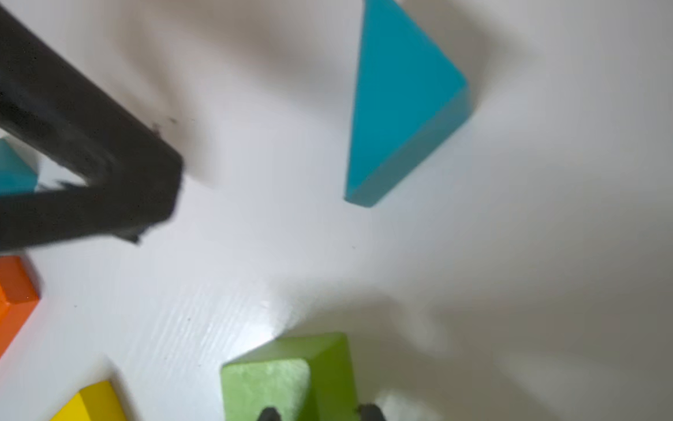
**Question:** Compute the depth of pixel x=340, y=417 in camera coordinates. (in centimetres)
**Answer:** Pixel x=340, y=417 sits about 11.0 cm away.

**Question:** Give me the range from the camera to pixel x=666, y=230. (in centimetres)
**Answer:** 10.5 cm, roughly.

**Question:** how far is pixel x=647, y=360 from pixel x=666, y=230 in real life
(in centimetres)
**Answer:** Just about 3.1 cm.

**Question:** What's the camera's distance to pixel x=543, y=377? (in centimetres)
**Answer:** Maybe 11.2 cm.

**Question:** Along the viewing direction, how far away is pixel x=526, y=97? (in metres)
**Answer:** Roughly 0.115 m from the viewpoint.

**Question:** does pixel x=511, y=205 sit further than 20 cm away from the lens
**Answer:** no

